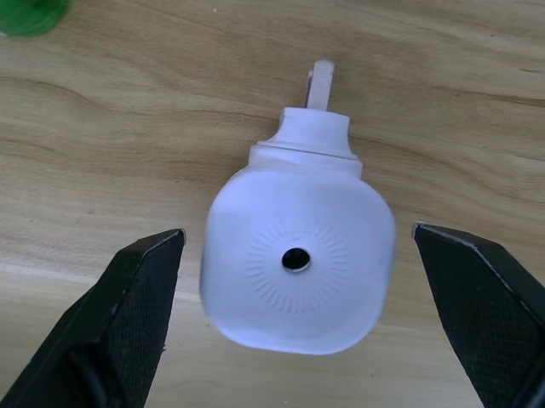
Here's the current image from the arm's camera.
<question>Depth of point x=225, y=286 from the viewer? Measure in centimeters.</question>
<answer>Approx. 9.2 cm</answer>
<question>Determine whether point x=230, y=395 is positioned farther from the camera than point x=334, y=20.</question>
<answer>Yes</answer>
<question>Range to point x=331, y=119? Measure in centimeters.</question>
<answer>Approx. 9.8 cm</answer>
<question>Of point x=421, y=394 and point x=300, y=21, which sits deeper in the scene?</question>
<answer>Point x=421, y=394</answer>
